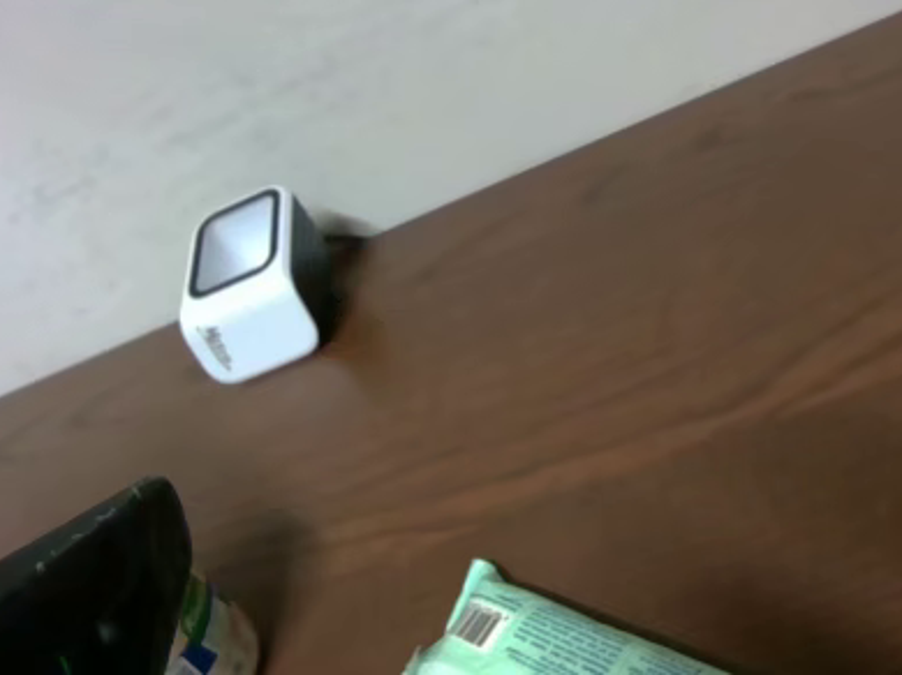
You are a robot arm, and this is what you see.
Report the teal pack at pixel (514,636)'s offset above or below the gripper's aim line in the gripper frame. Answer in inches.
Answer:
The TCP, moving up or down in the tool frame to center on the teal pack at pixel (514,636), needs to go 6 inches down.
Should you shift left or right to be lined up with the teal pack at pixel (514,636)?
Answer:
To grasp the teal pack at pixel (514,636), the jaws have to slide left.
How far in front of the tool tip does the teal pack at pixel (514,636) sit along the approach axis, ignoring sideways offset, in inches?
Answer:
Along the gripper's pointing direction, the teal pack at pixel (514,636) lies ahead of the fingertips by 4 inches.
